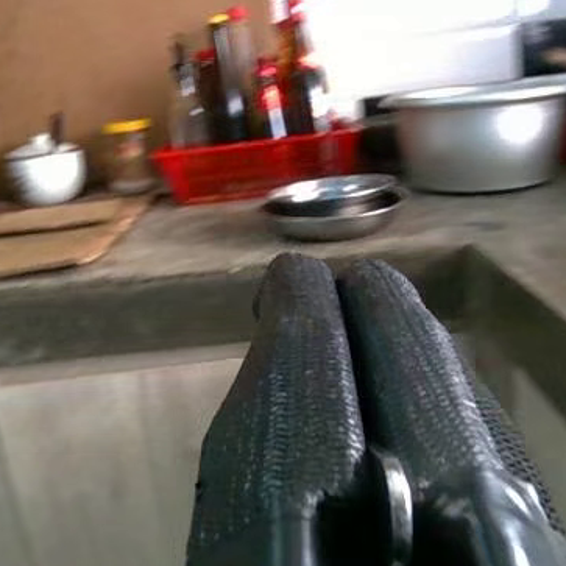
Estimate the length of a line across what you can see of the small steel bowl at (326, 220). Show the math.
True size ≈ 12.6 cm
Edge pixels: (273, 228), (395, 211)
Size in the image = sqrt((395 - 273)^2 + (228 - 211)^2) = 123 px
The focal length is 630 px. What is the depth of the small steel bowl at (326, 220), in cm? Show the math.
Depth = focal length * true size / size in the image = 630 * 12.6 / 123 = 64.5 cm
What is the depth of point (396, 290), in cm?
8.5
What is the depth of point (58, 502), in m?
0.657
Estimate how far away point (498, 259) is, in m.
0.527
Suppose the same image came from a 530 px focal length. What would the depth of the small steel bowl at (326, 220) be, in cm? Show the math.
Depth = focal length * true size / size in the image = 530 * 12.6 / 123 = 54.3 cm
